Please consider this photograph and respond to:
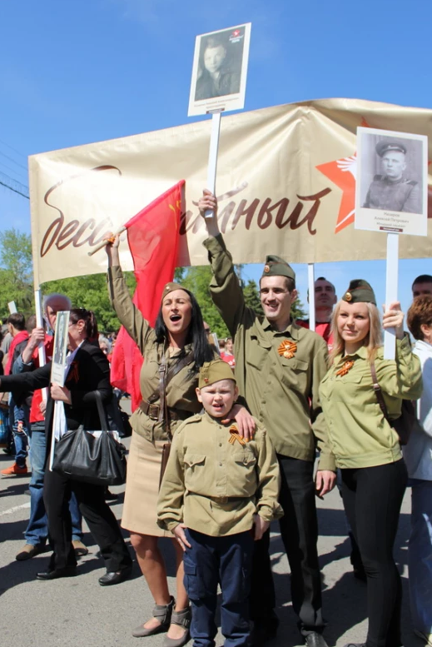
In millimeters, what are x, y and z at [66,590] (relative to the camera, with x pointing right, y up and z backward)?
(-1012, -1803, -4102)

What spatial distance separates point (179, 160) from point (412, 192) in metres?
2.20

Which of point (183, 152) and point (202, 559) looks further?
point (183, 152)

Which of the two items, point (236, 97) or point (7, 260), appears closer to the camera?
point (236, 97)

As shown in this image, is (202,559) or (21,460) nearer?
(202,559)

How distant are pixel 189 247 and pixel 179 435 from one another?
1.88 metres

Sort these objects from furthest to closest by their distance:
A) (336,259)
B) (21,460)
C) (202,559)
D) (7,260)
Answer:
(7,260) → (21,460) → (336,259) → (202,559)

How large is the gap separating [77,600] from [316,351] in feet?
7.44

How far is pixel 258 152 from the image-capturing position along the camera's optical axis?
4.54 metres

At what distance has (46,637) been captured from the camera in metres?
3.43

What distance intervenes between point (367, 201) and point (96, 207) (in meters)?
2.51

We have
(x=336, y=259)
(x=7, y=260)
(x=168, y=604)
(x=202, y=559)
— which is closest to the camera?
(x=202, y=559)

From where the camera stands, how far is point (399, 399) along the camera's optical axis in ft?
9.89

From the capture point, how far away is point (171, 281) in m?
4.24

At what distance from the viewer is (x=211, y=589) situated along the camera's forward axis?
303 centimetres

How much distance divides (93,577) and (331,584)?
1.68m

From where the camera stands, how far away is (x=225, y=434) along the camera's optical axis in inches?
120

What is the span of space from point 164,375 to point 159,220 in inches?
60.3

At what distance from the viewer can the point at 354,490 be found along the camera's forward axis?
3.08 metres

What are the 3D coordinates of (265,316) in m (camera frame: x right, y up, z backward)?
(0.28, 0.04, -3.47)

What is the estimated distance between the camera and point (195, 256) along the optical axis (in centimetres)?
463

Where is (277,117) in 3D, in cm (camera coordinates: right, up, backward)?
(46, 153, -451)

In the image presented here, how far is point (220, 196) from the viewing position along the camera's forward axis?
4619 millimetres
